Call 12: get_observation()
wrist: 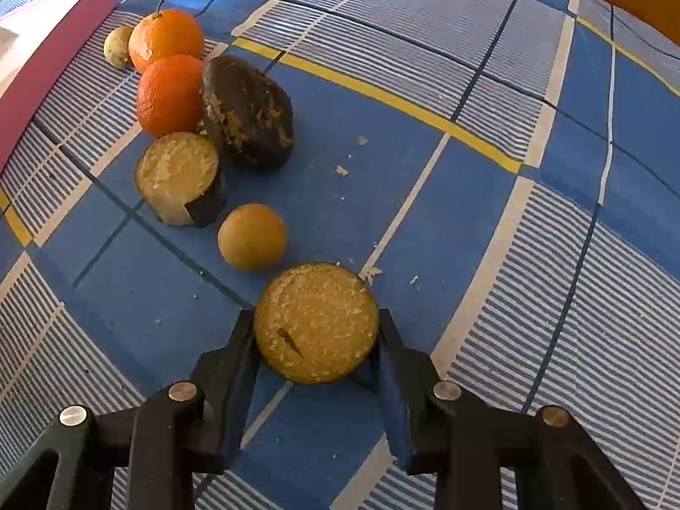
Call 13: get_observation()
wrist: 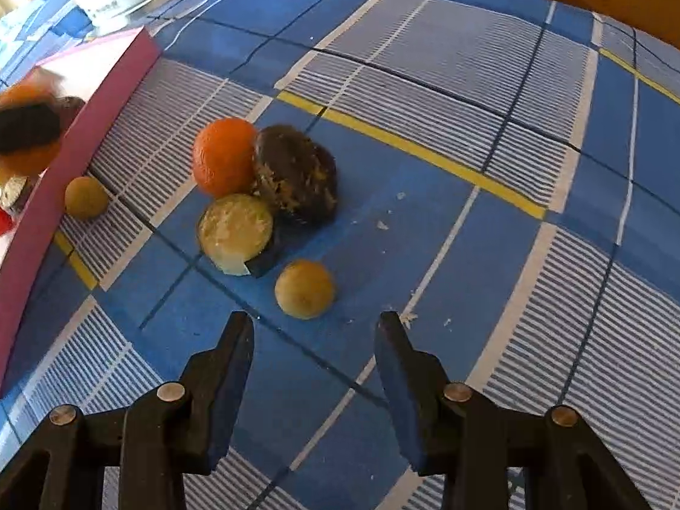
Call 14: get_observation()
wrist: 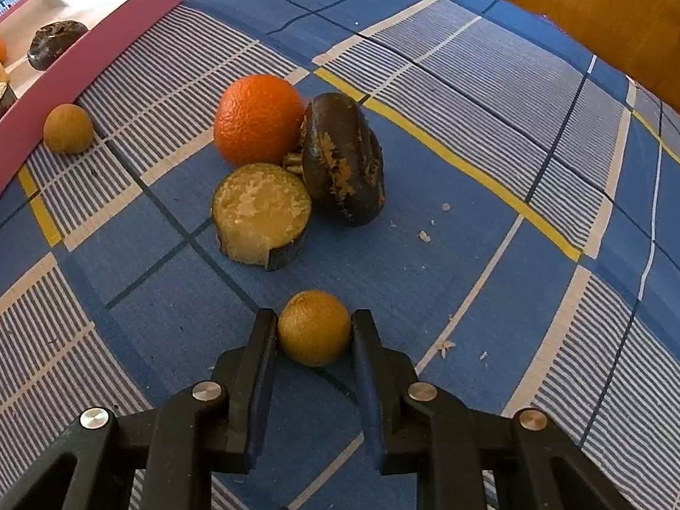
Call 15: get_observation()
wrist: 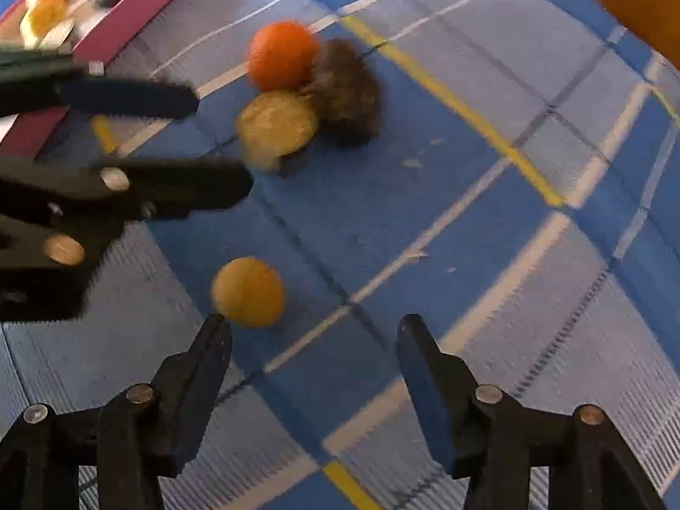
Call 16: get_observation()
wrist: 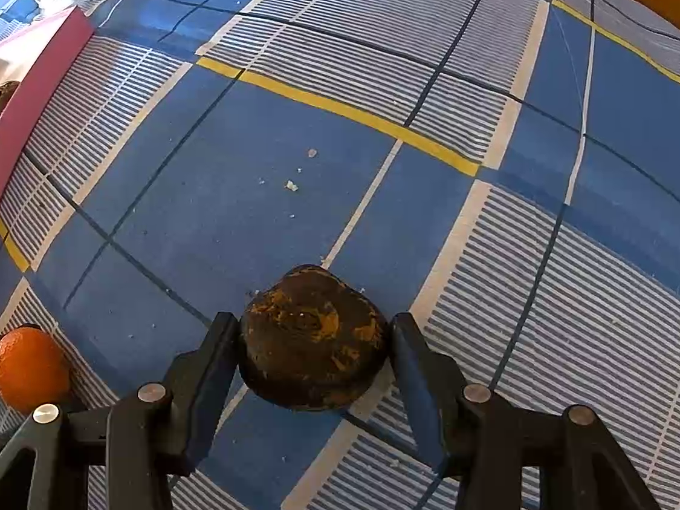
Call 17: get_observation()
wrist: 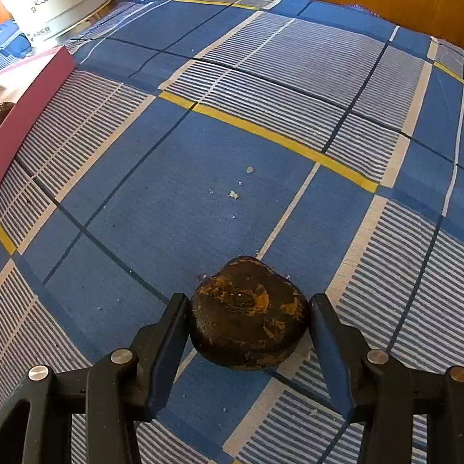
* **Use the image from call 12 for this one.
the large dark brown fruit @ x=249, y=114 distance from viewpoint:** 12 centimeters.
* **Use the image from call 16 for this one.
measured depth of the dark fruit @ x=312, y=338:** 10 centimeters.
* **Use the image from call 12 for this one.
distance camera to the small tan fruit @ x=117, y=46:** 18 centimeters.
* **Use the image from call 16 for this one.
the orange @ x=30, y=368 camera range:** 11 centimeters.
